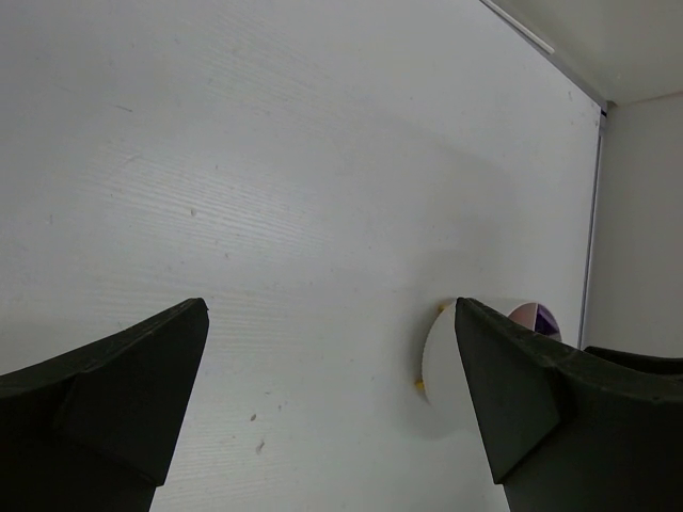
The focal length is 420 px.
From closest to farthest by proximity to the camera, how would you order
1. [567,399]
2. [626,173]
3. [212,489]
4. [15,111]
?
[567,399]
[15,111]
[212,489]
[626,173]

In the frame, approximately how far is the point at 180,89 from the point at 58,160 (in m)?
0.098

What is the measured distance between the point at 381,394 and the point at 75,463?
0.374m

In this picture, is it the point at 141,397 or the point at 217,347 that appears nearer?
the point at 141,397

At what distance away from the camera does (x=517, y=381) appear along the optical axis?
9.8 cm

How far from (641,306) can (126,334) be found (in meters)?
0.803

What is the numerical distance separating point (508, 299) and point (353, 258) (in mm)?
165

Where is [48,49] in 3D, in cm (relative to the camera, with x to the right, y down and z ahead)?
(-18.4, -13.2, 25.7)

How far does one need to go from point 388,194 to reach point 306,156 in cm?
10.1

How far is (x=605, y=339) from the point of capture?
721 mm

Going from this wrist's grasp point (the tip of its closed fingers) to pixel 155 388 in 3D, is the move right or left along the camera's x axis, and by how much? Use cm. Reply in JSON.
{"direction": "left", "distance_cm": 4.5}

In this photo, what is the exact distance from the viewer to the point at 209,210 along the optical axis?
1.048 ft

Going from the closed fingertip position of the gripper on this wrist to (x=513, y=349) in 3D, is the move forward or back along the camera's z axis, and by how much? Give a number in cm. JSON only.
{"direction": "back", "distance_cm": 5.1}

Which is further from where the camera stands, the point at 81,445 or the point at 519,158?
the point at 519,158

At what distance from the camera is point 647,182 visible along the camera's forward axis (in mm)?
710

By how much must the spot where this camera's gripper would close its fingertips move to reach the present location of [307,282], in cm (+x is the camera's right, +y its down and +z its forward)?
(-2.7, 0.2, 22.4)

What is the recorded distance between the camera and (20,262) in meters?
0.252

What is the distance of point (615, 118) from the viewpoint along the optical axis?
766 millimetres

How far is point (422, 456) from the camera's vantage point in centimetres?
46.8

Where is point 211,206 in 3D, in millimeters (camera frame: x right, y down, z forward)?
(-102, -43, 320)

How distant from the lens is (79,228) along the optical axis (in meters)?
0.269

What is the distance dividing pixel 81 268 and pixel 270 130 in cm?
17.6

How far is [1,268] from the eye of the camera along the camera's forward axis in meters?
0.246

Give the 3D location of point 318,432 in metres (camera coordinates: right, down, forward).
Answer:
(-0.024, 0.157, 0.384)

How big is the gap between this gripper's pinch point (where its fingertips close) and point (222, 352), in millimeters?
208

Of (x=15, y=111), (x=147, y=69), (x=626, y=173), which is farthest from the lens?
(x=626, y=173)
